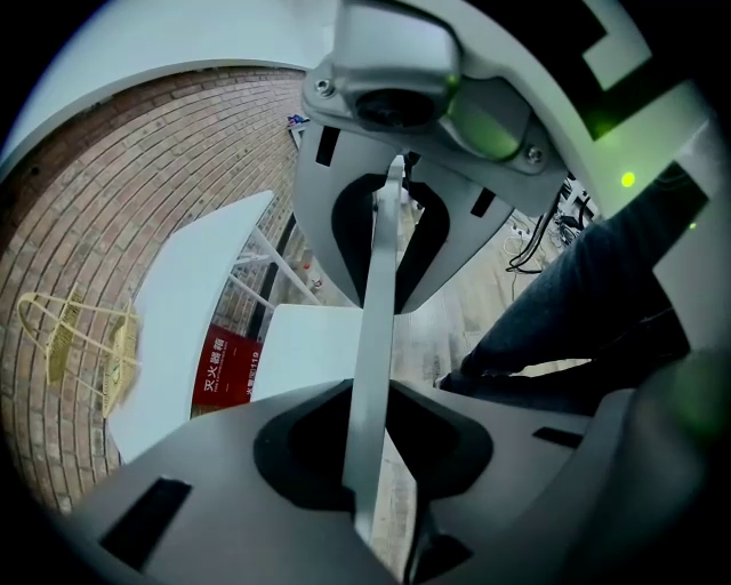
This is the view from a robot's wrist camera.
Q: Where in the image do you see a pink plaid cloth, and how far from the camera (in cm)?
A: Not in this picture
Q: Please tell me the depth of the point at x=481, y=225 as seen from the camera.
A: Around 6.3 centimetres
